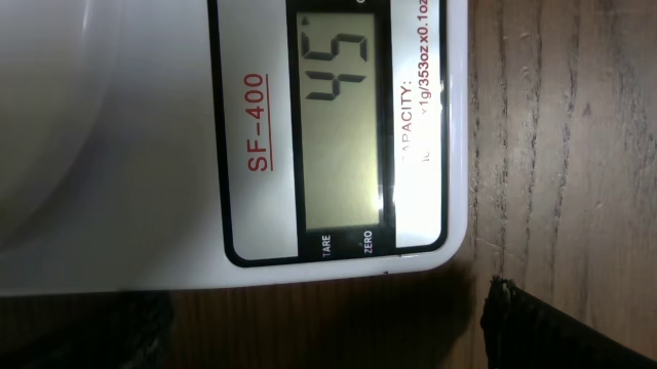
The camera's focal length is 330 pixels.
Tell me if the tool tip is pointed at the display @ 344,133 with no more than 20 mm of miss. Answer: Nope.
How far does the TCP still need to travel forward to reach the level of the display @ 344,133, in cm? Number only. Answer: 1.2
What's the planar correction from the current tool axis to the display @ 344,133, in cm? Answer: right by 0.5, up by 4.6
